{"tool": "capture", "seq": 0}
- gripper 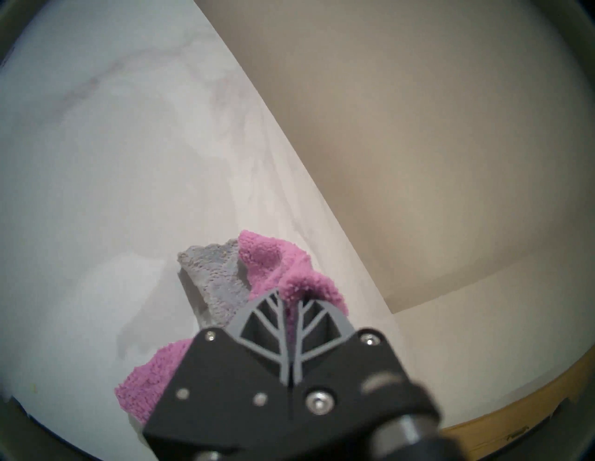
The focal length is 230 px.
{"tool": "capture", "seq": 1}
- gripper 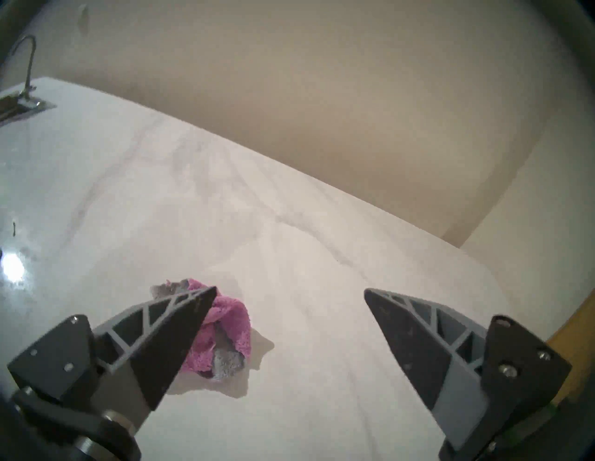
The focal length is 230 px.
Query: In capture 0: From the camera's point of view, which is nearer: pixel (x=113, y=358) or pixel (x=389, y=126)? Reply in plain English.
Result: Depth-wise, of pixel (x=113, y=358) and pixel (x=389, y=126), the nearer is pixel (x=113, y=358).
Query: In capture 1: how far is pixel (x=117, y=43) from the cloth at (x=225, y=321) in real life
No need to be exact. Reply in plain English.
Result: The real-world distance between the cloth at (x=225, y=321) and pixel (x=117, y=43) is approximately 130 centimetres.
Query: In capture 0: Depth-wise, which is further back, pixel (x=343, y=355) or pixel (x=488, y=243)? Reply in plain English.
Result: Of pixel (x=343, y=355) and pixel (x=488, y=243), the one sitting further away is pixel (x=488, y=243).
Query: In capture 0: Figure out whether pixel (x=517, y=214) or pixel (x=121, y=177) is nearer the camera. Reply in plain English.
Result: Between pixel (x=121, y=177) and pixel (x=517, y=214), the one closer to the camera is pixel (x=121, y=177).
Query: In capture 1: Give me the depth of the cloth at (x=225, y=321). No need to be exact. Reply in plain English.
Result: Along the camera's viewing axis, the cloth at (x=225, y=321) is 24 centimetres out.
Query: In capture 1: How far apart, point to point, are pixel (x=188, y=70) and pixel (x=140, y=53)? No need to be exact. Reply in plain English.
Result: The real-world distance between pixel (x=188, y=70) and pixel (x=140, y=53) is approximately 27 centimetres.
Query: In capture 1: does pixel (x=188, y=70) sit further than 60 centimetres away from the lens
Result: Yep
